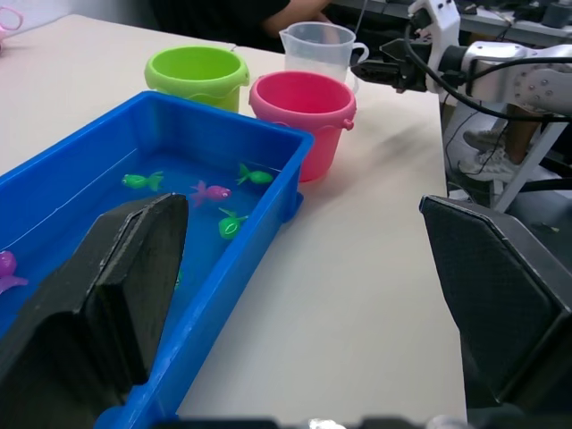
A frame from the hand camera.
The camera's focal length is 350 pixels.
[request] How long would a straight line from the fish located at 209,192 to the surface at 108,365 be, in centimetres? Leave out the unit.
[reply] 28.6
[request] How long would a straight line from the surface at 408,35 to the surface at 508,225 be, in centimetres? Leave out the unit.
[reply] 38.9
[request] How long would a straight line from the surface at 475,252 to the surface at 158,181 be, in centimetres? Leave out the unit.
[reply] 32.4
